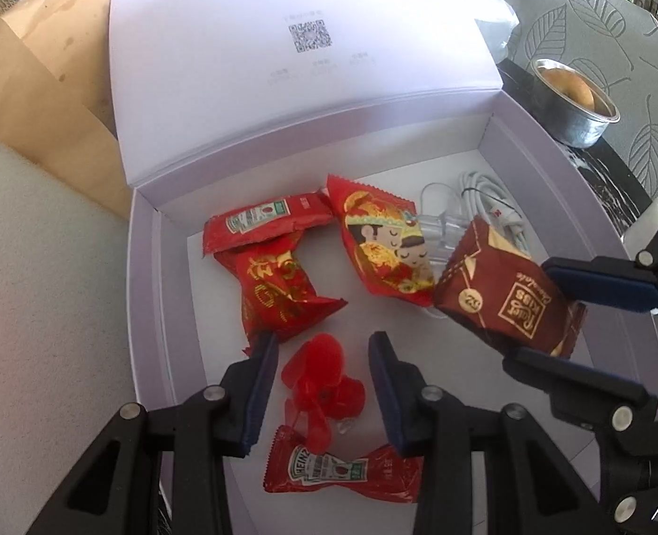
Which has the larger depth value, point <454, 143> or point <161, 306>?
Point <454, 143> is deeper.

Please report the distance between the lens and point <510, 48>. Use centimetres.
Depth: 29.3 centimeters.

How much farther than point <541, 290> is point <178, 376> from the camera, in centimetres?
Just about 2.4 centimeters.

